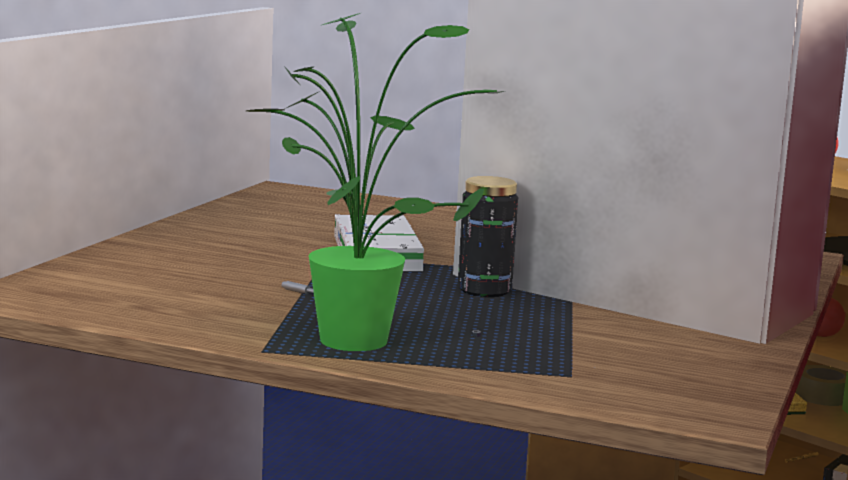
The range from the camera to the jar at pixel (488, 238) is 185 cm.
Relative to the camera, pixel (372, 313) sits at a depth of 162 cm.
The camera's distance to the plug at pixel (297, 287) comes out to 185 cm.
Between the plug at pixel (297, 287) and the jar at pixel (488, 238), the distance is 26 cm.
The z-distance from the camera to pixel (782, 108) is 167 cm.
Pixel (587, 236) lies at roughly 185 cm from the camera.
